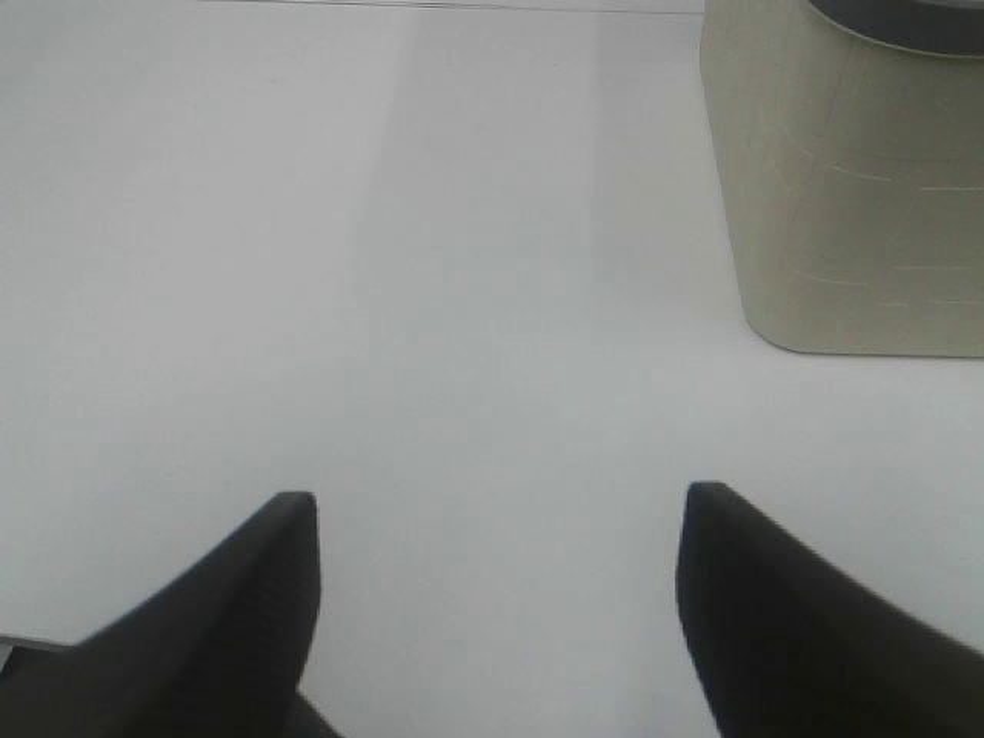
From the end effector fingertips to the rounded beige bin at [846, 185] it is 10.7in.
